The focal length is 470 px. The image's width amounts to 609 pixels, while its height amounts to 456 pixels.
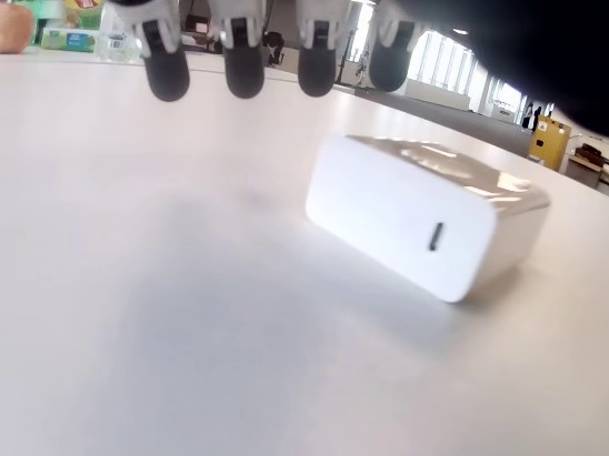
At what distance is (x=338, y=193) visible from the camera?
0.488ft

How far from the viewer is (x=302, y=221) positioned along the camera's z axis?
15.0 centimetres

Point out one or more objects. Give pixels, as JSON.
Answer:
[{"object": "charger", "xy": [426, 213]}]

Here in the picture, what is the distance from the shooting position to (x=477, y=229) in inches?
4.63

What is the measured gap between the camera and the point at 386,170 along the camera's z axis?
13.6 cm
